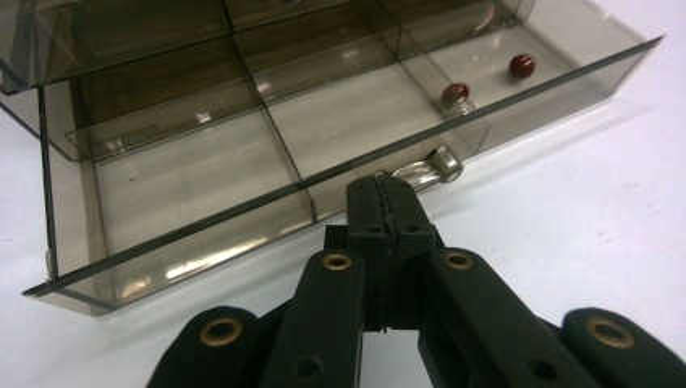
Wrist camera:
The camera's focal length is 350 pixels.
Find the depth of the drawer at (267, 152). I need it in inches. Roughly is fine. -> 6 in
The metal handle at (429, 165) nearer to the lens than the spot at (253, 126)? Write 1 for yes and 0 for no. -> 1
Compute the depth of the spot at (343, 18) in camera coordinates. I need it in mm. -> 190 mm
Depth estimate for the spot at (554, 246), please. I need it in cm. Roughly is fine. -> 13 cm
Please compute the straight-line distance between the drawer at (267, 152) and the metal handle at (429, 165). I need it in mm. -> 68 mm
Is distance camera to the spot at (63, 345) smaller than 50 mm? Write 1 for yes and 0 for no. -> 0
